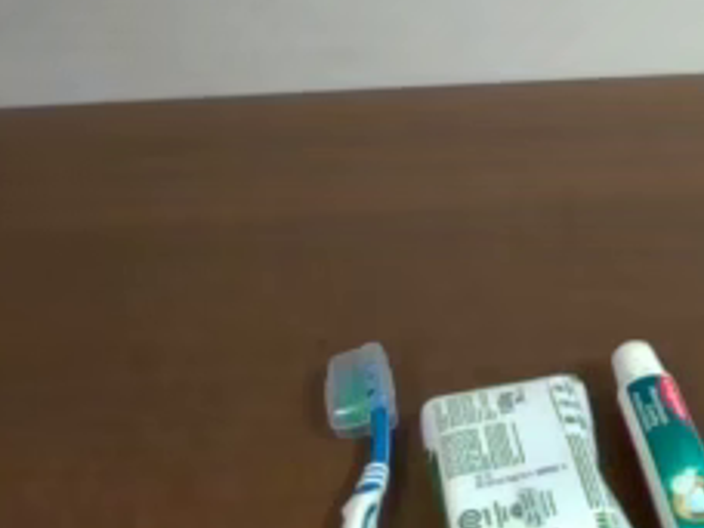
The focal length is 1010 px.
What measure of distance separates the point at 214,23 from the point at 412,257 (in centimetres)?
23.9

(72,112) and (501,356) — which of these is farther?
(72,112)

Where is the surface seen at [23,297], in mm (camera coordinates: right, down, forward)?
(-142, 14, 466)

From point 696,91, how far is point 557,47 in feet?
0.30

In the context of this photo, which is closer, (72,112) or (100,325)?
(100,325)

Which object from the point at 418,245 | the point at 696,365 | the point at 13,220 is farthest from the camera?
the point at 13,220

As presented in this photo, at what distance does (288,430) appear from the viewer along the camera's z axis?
37.2 cm

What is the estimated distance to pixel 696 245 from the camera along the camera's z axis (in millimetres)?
448

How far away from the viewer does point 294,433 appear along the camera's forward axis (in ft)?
1.22

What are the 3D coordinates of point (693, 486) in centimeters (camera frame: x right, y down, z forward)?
(10.6, 6.9, 30.1)

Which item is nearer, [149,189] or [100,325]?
[100,325]

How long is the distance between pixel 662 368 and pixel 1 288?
296 mm

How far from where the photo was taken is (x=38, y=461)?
0.37 m

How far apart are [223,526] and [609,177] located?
27.8 centimetres

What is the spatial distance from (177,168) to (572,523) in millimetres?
347

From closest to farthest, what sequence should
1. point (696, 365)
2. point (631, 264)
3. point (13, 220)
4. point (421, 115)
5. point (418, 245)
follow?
1. point (696, 365)
2. point (631, 264)
3. point (418, 245)
4. point (13, 220)
5. point (421, 115)

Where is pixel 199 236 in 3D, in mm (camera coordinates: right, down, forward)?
(-71, -14, 500)

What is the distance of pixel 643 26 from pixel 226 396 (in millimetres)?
366

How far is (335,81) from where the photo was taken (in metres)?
0.64

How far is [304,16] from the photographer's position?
2.017 feet

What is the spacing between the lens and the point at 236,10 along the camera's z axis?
61.6cm

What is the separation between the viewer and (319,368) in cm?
40.2

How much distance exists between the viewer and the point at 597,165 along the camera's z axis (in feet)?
1.71
